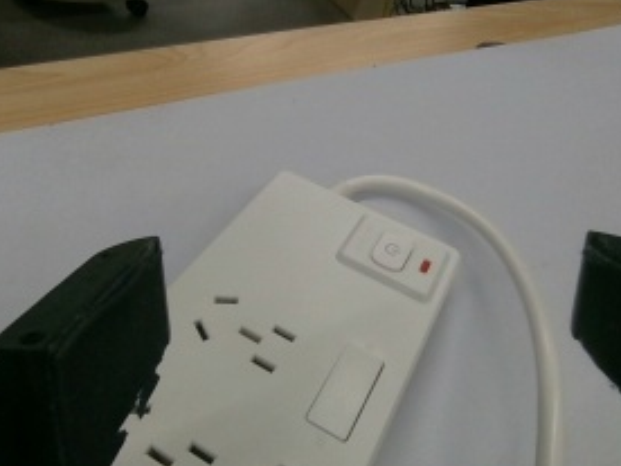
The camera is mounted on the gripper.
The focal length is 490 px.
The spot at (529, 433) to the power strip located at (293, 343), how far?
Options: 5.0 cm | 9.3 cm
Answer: 9.3 cm
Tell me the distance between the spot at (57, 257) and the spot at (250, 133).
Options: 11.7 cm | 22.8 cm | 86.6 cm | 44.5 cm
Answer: 11.7 cm
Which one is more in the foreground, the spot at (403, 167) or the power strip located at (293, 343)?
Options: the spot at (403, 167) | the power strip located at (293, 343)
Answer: the power strip located at (293, 343)
